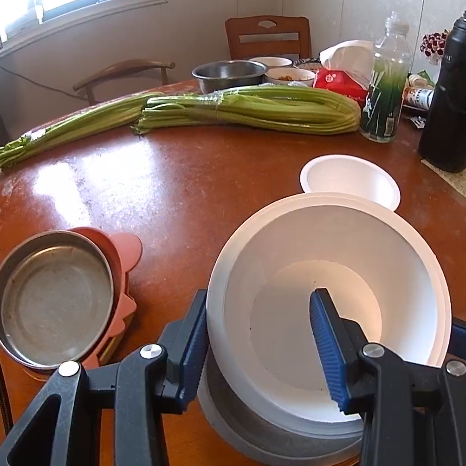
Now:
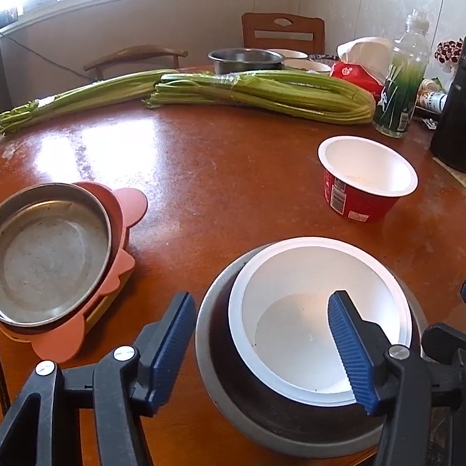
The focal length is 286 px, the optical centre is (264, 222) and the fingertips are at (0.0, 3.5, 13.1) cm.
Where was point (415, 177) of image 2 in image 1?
[398, 193]
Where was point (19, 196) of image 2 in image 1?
[24, 246]
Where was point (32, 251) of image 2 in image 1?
[43, 297]
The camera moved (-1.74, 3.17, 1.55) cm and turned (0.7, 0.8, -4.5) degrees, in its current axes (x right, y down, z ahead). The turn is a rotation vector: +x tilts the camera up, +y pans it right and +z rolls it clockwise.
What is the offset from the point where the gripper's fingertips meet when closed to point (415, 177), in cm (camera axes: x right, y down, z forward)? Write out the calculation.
Match in image 1: (398, 193)
Lens distortion: too large to triangulate
Depth by eye ≈ 26.5 cm
Right of the camera ≈ 15.7 cm
Down from the camera ≈ -4.7 cm
From the fingertips = (right, down, depth) − fingertips = (15.7, -4.7, 26.5) − (0.0, 3.5, 13.1) = (15.7, -8.2, 13.4) cm
Between the fingers? no
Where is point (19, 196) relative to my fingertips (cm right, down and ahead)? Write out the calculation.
Match in image 1: (24, 246)
Lens distortion: too large to triangulate
Depth by eye ≈ 19.2 cm
Right of the camera ≈ -22.8 cm
Down from the camera ≈ -2.5 cm
From the fingertips = (right, down, depth) − fingertips = (-22.8, -2.5, 19.2) − (0.0, 3.5, 13.1) = (-22.8, -6.0, 6.1) cm
Between the fingers? no
